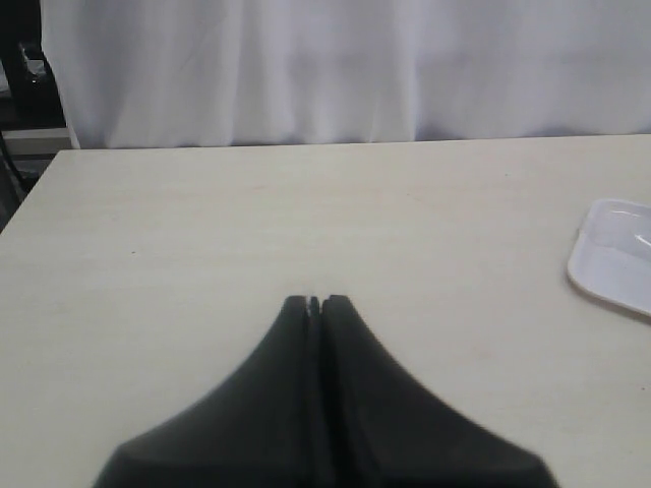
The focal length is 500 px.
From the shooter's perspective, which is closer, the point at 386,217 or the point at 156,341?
the point at 156,341

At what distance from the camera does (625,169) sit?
0.641 metres

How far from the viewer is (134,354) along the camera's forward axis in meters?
0.366

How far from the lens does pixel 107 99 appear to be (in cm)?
63.6

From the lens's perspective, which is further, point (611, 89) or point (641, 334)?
point (611, 89)

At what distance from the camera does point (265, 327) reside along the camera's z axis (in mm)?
390

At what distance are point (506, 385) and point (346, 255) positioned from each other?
182 mm

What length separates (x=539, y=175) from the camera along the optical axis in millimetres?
623

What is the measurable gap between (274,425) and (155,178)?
1.891 ft

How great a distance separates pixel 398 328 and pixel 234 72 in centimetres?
40.1

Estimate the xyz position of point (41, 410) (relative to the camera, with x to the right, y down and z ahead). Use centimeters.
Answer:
(-18.2, 12.1, 32.5)

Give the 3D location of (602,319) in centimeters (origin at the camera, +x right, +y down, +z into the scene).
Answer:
(22.3, 7.9, 40.5)

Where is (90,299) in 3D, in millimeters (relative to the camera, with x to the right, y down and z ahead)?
(-193, 64, 416)

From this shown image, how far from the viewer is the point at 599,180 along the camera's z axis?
61.4cm

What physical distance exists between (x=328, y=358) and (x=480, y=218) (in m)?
0.469

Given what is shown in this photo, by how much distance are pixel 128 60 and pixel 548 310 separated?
538 mm

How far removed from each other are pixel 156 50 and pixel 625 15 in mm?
597

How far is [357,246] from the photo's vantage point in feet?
1.596

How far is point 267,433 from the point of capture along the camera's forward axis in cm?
6.1

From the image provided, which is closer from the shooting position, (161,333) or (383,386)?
(383,386)

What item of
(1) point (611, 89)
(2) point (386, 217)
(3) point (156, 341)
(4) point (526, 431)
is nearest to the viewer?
(4) point (526, 431)

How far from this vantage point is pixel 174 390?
1.115 ft

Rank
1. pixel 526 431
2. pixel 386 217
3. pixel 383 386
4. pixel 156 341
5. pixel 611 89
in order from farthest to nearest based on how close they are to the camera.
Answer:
pixel 611 89 > pixel 386 217 > pixel 156 341 > pixel 526 431 > pixel 383 386
